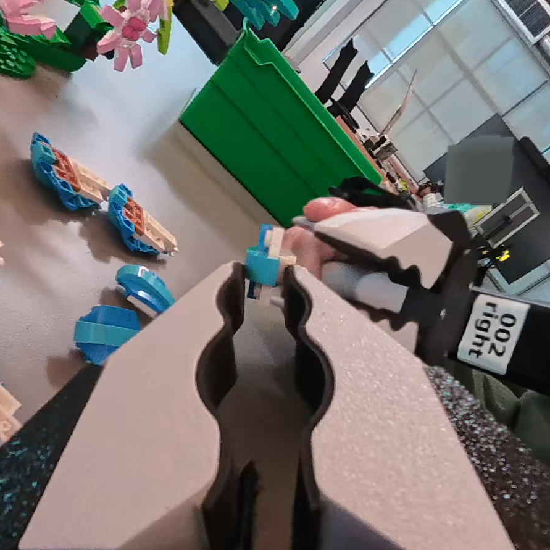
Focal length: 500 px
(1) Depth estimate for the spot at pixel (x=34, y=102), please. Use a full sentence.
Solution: The distance from the camera to the spot at pixel (x=34, y=102) comes out to 30 cm.
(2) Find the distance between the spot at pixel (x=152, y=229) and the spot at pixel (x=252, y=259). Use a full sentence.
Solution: The spot at pixel (x=252, y=259) lies at a distance from the spot at pixel (x=152, y=229) of about 16 cm.
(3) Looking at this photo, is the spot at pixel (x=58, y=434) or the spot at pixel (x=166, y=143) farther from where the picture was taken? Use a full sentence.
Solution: Between the spot at pixel (x=58, y=434) and the spot at pixel (x=166, y=143), the greater distance from the camera belongs to the spot at pixel (x=166, y=143).
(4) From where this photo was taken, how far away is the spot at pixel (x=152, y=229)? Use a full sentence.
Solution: The spot at pixel (x=152, y=229) has a depth from the camera of 29 cm.
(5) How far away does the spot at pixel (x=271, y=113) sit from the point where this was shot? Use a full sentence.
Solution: The spot at pixel (x=271, y=113) is at a depth of 49 cm.
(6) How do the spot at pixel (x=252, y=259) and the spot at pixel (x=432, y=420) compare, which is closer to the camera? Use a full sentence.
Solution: Of the spot at pixel (x=252, y=259) and the spot at pixel (x=432, y=420), the camera is closer to the spot at pixel (x=432, y=420).
